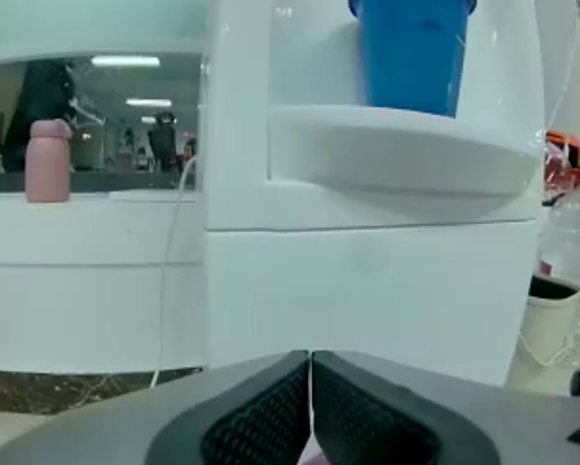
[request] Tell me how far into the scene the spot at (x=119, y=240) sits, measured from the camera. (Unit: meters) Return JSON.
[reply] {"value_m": 0.412}
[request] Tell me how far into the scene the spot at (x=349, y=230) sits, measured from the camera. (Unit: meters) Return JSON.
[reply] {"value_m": 0.149}
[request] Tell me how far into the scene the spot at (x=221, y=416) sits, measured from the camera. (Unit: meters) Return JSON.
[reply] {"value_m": 0.067}
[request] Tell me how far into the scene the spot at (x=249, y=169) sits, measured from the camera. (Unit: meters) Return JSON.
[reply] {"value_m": 0.129}
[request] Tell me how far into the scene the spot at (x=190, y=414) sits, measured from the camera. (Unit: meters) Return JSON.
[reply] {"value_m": 0.068}
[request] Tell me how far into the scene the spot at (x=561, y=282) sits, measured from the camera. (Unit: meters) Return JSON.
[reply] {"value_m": 0.509}
